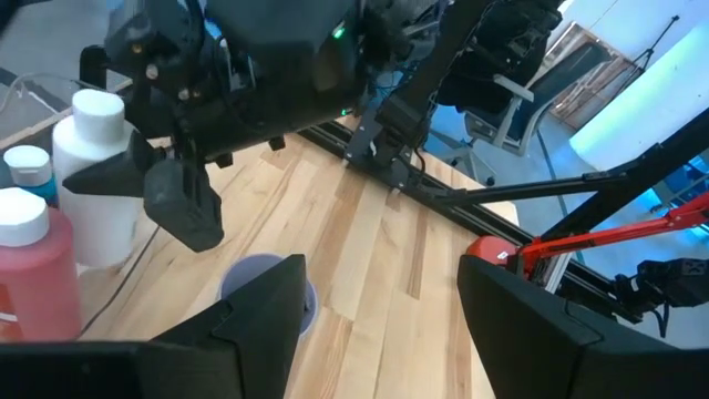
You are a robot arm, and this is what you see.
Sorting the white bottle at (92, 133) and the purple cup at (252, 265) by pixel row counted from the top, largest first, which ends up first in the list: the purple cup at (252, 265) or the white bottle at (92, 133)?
The purple cup.
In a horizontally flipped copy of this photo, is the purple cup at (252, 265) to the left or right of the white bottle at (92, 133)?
Left.
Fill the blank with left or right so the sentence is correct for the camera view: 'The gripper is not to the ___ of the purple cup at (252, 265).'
Left.
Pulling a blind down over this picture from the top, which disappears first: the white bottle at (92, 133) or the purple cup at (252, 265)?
The white bottle.
